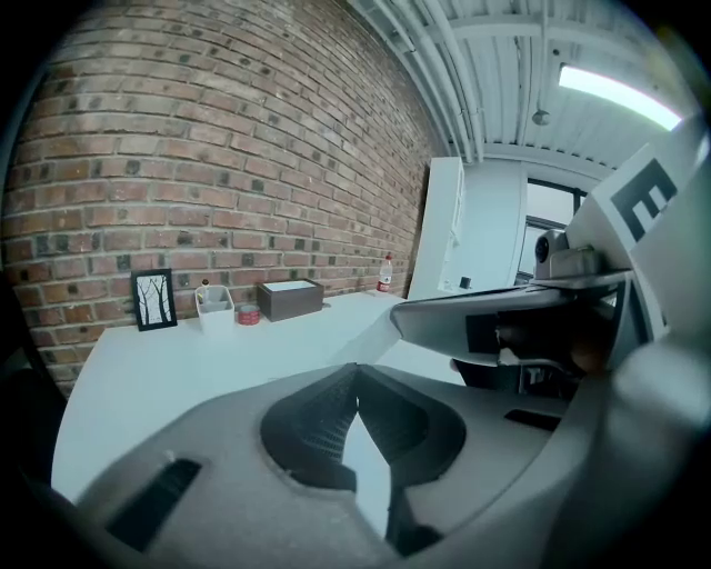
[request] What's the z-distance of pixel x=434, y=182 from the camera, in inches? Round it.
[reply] 48 in
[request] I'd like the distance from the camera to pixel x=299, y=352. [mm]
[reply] 364 mm
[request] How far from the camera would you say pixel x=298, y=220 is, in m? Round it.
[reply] 0.58 m
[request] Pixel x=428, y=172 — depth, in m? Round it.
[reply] 1.35 m
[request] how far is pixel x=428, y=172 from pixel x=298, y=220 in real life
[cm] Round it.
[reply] 144 cm
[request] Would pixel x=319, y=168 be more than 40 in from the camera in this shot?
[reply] no
